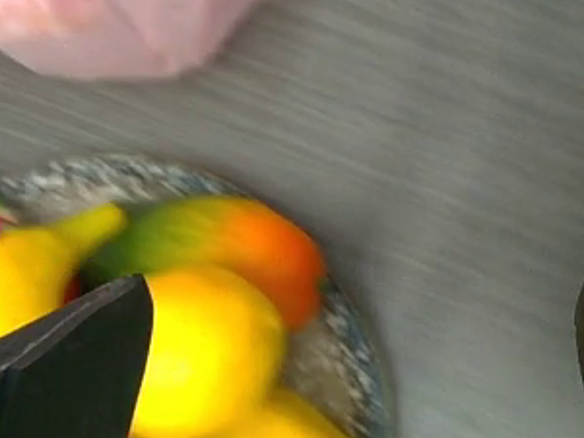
I'd like to know which is nearer the camera: the fruits seen at column 210, row 361 or the table seen at column 482, row 119.
=> The fruits.
The point at column 111, row 351 or the point at column 456, row 64: which one is nearer the camera?
=> The point at column 111, row 351.
The point at column 47, row 283 or the point at column 509, row 101, which one's closer?
=> The point at column 47, row 283.
In the actual world, the table seen at column 482, row 119 is how far from the fruits seen at column 210, row 361? Give it in inches.
=> 7.5 inches.
What is the direct line distance between the point at column 427, row 55 and the point at column 47, row 283? Give it in inches.
=> 8.3 inches.
